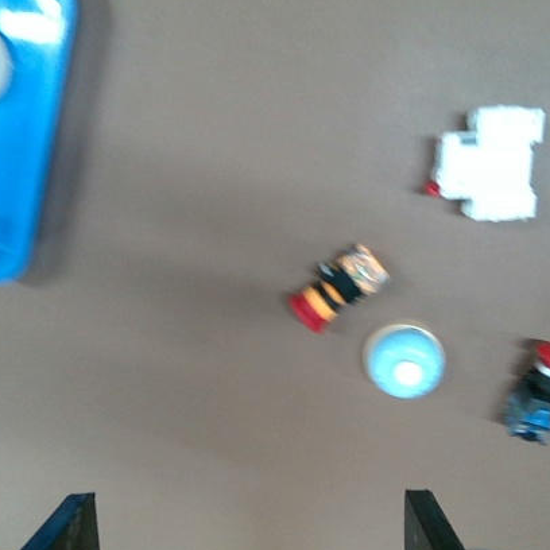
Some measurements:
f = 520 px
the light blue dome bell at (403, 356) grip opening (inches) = 2.5
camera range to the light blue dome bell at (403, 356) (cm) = 41.7
